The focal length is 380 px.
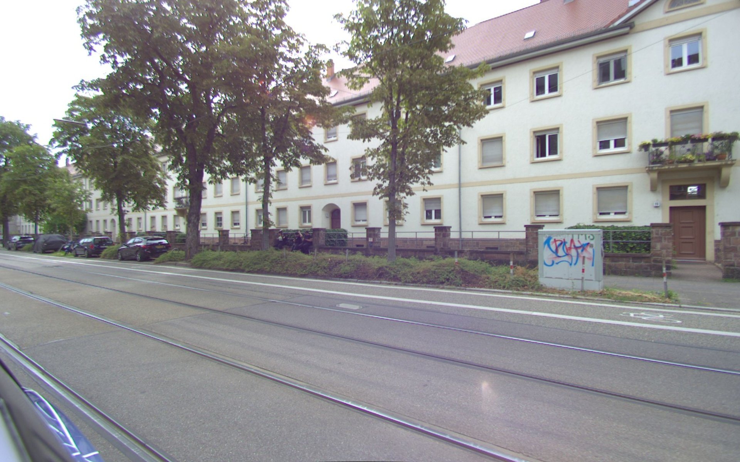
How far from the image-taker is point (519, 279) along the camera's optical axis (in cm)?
1014

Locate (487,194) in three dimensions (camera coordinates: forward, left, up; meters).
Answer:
(20.84, -6.67, 1.86)

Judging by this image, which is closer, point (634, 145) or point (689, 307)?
point (689, 307)

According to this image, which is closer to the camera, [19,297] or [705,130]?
[19,297]

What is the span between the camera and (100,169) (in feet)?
86.3

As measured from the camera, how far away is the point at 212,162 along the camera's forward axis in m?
23.7

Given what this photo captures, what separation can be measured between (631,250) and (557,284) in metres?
4.52

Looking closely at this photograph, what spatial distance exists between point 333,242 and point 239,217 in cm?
1515

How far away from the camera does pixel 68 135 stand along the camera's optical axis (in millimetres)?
25123

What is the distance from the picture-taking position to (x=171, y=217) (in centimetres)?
4204

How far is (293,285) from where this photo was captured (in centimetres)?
1140

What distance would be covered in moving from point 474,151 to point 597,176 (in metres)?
6.13

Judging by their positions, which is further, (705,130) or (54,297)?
(705,130)

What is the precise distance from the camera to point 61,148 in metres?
24.8

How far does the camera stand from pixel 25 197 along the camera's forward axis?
37523 millimetres

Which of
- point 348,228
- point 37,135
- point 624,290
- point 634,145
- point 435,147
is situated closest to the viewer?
point 624,290

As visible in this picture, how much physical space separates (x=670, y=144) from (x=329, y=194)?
19360 millimetres

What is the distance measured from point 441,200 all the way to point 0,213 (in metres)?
51.7

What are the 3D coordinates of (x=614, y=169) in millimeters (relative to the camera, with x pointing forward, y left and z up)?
(17308, -11241, 2635)

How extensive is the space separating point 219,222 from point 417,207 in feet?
70.9

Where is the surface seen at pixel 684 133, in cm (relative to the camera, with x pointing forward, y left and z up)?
(1596, -1329, 388)

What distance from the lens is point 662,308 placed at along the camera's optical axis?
771 cm

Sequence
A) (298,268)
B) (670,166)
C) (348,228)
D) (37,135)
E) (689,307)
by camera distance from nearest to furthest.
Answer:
(689,307) → (298,268) → (670,166) → (348,228) → (37,135)
